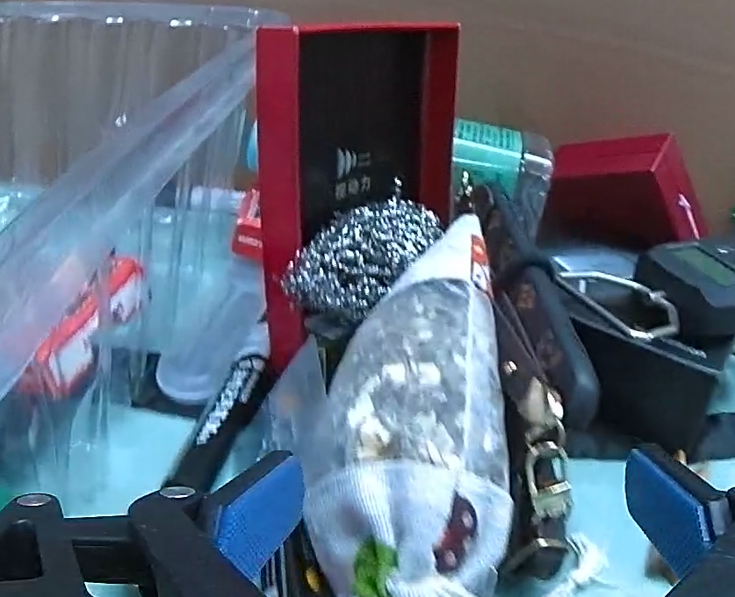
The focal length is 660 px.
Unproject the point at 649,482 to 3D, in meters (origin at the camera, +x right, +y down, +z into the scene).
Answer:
(0.056, 0.037, 0.120)

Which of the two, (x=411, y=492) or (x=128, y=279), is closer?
(x=411, y=492)

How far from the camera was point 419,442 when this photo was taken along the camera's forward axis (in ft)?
0.537

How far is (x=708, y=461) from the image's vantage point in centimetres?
23.2

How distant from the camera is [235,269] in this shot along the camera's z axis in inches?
12.50

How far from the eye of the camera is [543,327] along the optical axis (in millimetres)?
193

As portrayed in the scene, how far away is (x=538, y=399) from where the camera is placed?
0.563ft

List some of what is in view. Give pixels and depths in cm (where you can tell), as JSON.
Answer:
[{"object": "steel scourer", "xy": [369, 254], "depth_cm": 22.6}, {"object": "brown strapped purse", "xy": [525, 358], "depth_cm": 18.6}, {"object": "upright red box", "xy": [359, 127], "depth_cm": 25.2}, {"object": "clear plastic bin", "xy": [3, 197]}]

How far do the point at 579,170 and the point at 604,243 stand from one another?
39 mm

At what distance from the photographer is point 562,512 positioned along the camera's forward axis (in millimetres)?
174

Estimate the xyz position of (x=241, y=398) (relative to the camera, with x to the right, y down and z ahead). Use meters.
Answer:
(-0.045, 0.035, 0.233)

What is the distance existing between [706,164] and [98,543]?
365 mm

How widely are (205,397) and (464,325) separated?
103mm

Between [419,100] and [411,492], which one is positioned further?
[419,100]

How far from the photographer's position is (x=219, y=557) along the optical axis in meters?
0.084

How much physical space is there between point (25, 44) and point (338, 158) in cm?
22.3

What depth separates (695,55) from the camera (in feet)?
1.019

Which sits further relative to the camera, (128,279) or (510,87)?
(510,87)
